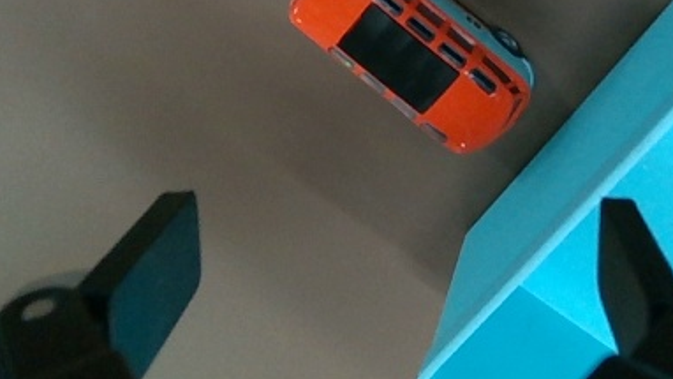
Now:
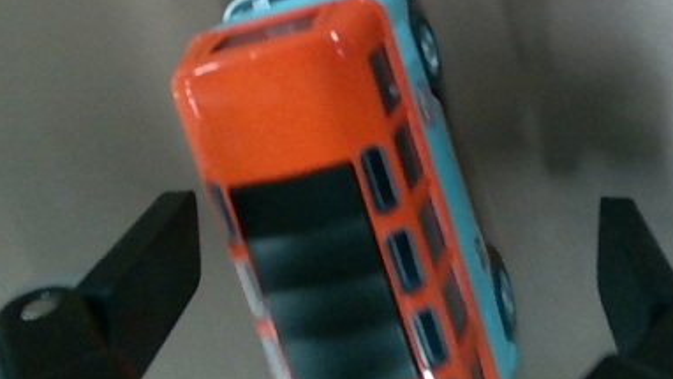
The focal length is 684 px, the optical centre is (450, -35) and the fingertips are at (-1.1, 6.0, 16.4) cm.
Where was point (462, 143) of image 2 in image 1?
out of view
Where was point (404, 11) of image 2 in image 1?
out of view
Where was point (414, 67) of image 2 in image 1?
out of view
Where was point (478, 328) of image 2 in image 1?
[481, 47]
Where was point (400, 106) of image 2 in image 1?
out of view
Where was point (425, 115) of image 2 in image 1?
out of view
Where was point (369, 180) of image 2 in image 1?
[383, 4]
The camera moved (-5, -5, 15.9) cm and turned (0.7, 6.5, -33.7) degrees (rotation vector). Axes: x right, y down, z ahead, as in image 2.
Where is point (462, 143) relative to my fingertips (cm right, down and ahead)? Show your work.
Match in image 1: out of view, so can't triangulate
Estimated depth ≈ 18.7 cm
Right of the camera = (x - centre x) · depth / focal length = (462 - 450) · 18.7 / 684 = 0.3 cm
Down from the camera = (y - centre y) · depth / focal length = (143 - (-35)) · 18.7 / 684 = 4.9 cm
Offset = (right, down, depth) - fingertips = (0.3, 4.9, 18.7) - (-1.1, 6.0, 16.4) = (1.4, -1.1, 2.3) cm
Would closing now pinch that exact spot? no
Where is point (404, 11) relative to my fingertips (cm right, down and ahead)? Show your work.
Match in image 1: out of view, so can't triangulate
Estimated depth ≈ 16.3 cm
Right of the camera = (x - centre x) · depth / focal length = (404 - 450) · 16.3 / 684 = -1.1 cm
Down from the camera = (y - centre y) · depth / focal length = (11 - (-35)) · 16.3 / 684 = 1.1 cm
Offset = (right, down, depth) - fingertips = (-1.1, 1.1, 16.3) - (-1.1, 6.0, 16.4) = (0.0, -4.9, -0.1) cm
Would closing now pinch that exact spot? no
